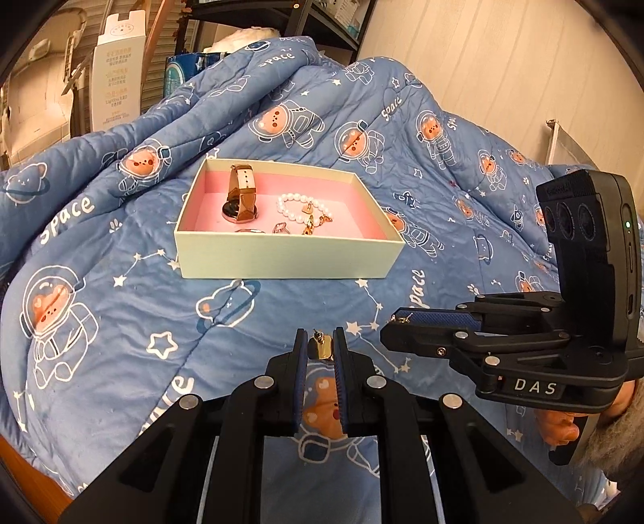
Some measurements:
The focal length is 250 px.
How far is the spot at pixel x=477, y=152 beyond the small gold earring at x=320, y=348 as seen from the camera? It's 336 millimeters farther away.
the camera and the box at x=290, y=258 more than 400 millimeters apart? No
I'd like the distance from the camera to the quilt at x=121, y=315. The depth is 136 millimeters.
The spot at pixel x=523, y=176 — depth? Roughly 483 millimeters.
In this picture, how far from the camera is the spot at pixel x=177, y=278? The depth is 182 millimeters.
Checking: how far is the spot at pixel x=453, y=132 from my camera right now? Approximately 459 millimeters.
